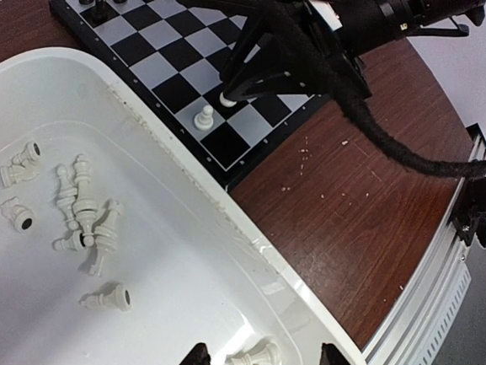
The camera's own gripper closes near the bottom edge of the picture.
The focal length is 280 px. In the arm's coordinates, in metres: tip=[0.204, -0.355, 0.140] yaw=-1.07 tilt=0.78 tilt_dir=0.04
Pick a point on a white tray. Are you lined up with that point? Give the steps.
White tray: at (205, 277)
Going straight down, the gripper lands at: (199, 317)
Gap right in the picture ≈ 0.004 m
Gap up in the picture ≈ 0.031 m
Picture right, in the arm's axes = (cos(yaw), sin(yaw)) = (cos(-1.07), sin(-1.07)) = (0.480, -0.877)
Picture up, in the arm's axes = (-sin(yaw), cos(yaw)) = (0.877, 0.480)
Move = gap right × picture right + gap up × picture up = 0.004 × (0.480, -0.877) + 0.031 × (0.877, 0.480) = (0.029, 0.011) m
New position = tip + move = (0.204, -0.355) + (0.029, 0.011) = (0.233, -0.344) m
Distance to move = √(0.029² + 0.011²) = 0.031 m
Lined up (within 0.02 m)? 0.031 ≥ 0.02, so no
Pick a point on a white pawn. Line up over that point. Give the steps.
White pawn: at (106, 231)
Going straight down, the gripper lands at: (199, 317)
Gap right in the picture ≈ -0.073 m
Gap up in the picture ≈ 0.058 m
Picture right, in the arm's axes = (cos(yaw), sin(yaw)) = (cos(-1.07), sin(-1.07)) = (0.480, -0.877)
Picture up, in the arm's axes = (-sin(yaw), cos(yaw)) = (0.877, 0.480)
Move = gap right × picture right + gap up × picture up = -0.073 × (0.480, -0.877) + 0.058 × (0.877, 0.480) = (0.016, 0.092) m
New position = tip + move = (0.204, -0.355) + (0.016, 0.092) = (0.220, -0.263) m
Distance to move = √(0.016² + 0.092²) = 0.093 m
Lined up to begin with (within 0.02 m)? 0.093 ≥ 0.02, so no
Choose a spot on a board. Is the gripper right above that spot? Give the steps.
Board: at (168, 48)
Going straight down, the gripper lands at: (199, 317)
Gap right in the picture ≈ -0.054 m
Gap up in the picture ≈ 0.229 m
Picture right, in the arm's axes = (cos(yaw), sin(yaw)) = (cos(-1.07), sin(-1.07)) = (0.480, -0.877)
Picture up, in the arm's axes = (-sin(yaw), cos(yaw)) = (0.877, 0.480)
Move = gap right × picture right + gap up × picture up = -0.054 × (0.480, -0.877) + 0.229 × (0.877, 0.480) = (0.175, 0.157) m
New position = tip + move = (0.204, -0.355) + (0.175, 0.157) = (0.379, -0.198) m
Distance to move = √(0.175² + 0.157²) = 0.235 m
Lined up (within 0.02 m)? 0.235 ≥ 0.02, so no
